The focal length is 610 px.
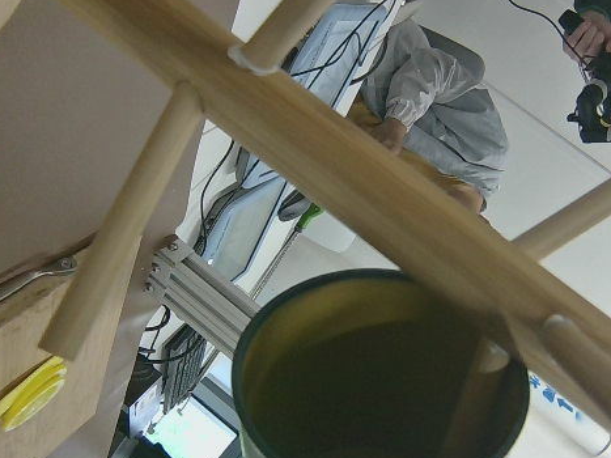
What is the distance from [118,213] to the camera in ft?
0.529

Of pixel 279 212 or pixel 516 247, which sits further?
pixel 279 212

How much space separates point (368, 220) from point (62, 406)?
536 mm

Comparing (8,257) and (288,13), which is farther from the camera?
(8,257)

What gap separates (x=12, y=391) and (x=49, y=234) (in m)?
0.143

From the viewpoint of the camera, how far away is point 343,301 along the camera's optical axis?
0.189 metres

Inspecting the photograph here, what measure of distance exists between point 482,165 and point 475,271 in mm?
1547

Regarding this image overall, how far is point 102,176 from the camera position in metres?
0.424

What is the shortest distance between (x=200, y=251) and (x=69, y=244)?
21.07 inches

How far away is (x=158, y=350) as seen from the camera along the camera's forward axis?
48.25 inches

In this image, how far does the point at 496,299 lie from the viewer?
0.515 ft

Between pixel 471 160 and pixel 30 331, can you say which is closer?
pixel 30 331

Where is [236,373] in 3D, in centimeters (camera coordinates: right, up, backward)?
(-1.9, -3.9, -16.4)

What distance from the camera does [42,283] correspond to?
43.2cm

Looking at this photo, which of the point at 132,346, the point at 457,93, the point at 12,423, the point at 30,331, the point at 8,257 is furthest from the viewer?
the point at 457,93

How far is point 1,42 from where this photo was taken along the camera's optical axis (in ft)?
0.919

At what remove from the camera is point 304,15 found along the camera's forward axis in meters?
0.159

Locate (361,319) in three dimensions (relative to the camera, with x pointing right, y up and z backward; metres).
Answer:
(0.018, -0.029, -0.193)

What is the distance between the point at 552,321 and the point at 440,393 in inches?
2.29

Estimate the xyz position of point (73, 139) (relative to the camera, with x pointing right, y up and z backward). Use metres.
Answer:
(-0.137, 0.053, -0.371)

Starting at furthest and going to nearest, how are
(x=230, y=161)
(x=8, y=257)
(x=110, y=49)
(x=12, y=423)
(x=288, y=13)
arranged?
(x=230, y=161), (x=12, y=423), (x=8, y=257), (x=110, y=49), (x=288, y=13)

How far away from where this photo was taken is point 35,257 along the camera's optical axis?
1.378 feet

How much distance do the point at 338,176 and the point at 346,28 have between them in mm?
737
